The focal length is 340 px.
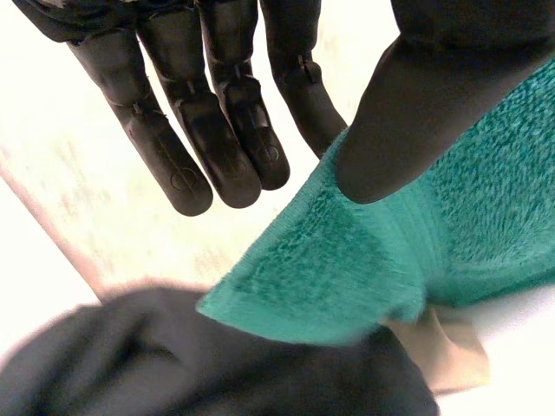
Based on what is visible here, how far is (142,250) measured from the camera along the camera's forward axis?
2.030ft

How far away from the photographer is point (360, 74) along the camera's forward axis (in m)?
0.645

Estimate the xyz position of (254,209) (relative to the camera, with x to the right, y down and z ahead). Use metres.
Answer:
(-0.046, -0.003, 0.654)

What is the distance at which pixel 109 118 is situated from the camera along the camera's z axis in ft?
1.839

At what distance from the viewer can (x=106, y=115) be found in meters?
0.559

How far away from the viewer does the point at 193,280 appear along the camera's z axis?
65.5 cm

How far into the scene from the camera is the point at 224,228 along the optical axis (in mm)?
648

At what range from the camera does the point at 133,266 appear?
62.0 cm

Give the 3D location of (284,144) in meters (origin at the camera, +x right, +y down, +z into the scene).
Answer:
(0.012, -0.126, 0.646)

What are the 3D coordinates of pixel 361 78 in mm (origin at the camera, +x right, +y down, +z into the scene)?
(158, -253, 647)

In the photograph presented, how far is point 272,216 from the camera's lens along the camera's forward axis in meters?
0.668

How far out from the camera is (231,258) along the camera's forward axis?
0.665 m
